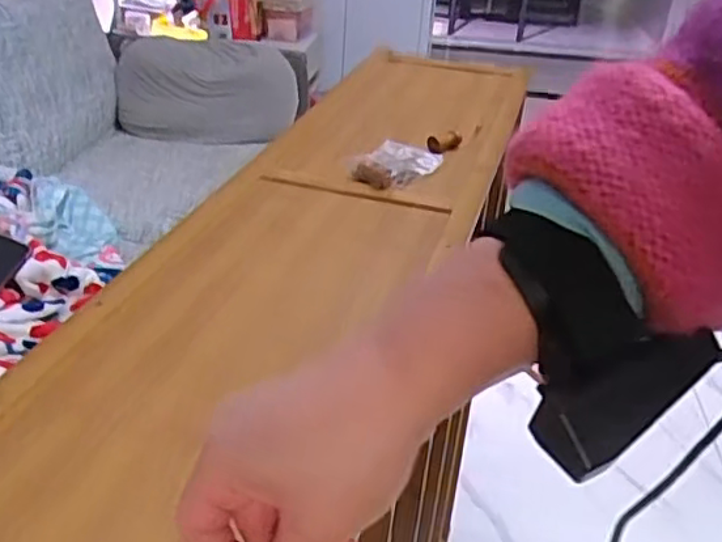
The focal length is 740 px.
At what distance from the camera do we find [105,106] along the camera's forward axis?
2.038m

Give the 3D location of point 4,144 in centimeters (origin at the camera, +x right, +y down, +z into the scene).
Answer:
(-83.6, -29.6, 170.6)

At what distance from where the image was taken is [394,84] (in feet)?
3.054

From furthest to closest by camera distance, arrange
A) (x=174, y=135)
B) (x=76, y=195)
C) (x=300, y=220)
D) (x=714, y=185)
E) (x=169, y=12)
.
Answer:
(x=169, y=12)
(x=174, y=135)
(x=76, y=195)
(x=300, y=220)
(x=714, y=185)

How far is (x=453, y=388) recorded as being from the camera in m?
0.261

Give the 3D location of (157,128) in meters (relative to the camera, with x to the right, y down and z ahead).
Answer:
(-0.552, -0.385, 1.991)

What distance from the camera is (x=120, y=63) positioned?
205.0cm

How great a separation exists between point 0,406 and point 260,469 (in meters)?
0.219

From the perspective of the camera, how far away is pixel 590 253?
255 mm

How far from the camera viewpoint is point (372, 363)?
0.850ft

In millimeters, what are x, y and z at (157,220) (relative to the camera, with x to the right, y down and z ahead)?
(-485, -120, 1751)

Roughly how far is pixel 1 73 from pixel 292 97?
84.9 centimetres

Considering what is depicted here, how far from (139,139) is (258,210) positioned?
1.503 meters

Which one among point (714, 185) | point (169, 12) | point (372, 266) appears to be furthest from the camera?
point (169, 12)

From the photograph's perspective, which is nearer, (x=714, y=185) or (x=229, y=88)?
(x=714, y=185)

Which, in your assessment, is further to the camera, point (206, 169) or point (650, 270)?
point (206, 169)

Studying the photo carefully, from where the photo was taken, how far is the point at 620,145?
0.803ft

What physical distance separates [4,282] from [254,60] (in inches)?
44.87

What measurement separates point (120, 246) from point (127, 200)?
0.203 meters

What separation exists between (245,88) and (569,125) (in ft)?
6.386

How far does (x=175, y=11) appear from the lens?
2.749 m

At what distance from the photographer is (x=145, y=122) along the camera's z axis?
80.27 inches

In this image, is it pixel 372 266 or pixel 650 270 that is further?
pixel 372 266
